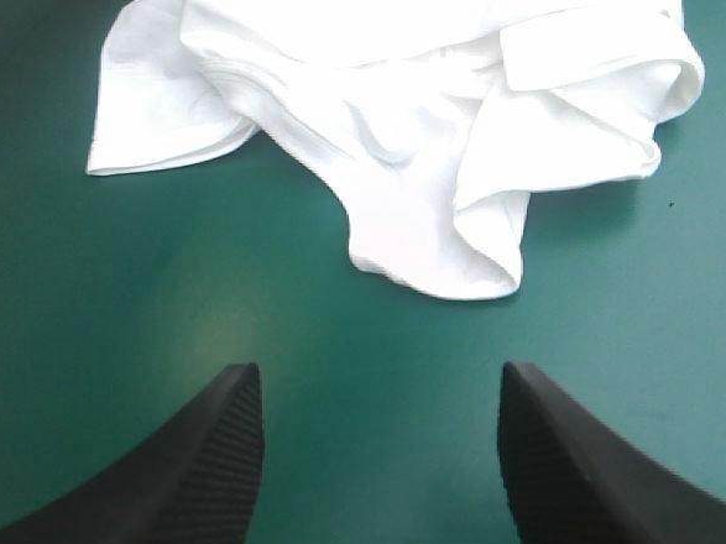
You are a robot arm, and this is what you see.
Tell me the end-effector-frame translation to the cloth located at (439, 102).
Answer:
right by 1.4 inches / up by 1.3 inches / forward by 8.6 inches
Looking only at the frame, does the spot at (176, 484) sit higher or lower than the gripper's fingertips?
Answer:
lower
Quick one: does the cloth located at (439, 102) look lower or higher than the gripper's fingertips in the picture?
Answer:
higher
